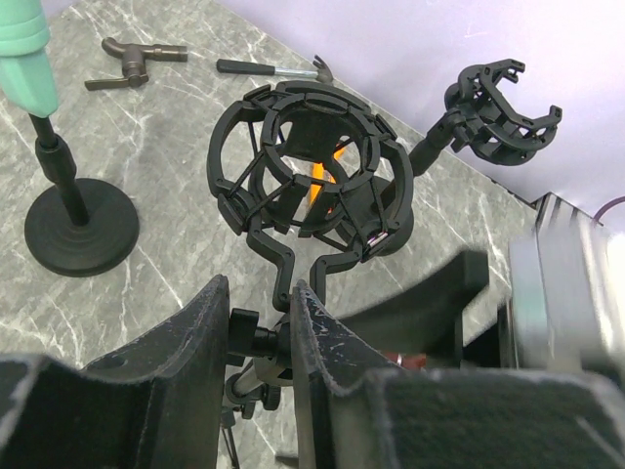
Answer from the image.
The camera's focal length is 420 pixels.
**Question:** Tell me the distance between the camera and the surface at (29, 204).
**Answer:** 418 millimetres.

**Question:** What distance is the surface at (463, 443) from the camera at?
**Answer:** 32 millimetres.

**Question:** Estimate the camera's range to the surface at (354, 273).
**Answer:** 503 millimetres.

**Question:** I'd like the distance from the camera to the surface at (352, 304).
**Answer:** 486 millimetres.

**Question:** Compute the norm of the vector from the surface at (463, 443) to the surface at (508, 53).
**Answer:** 604 millimetres.

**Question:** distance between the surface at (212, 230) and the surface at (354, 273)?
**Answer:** 172 millimetres.

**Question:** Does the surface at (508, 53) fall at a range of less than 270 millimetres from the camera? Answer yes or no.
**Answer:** No.

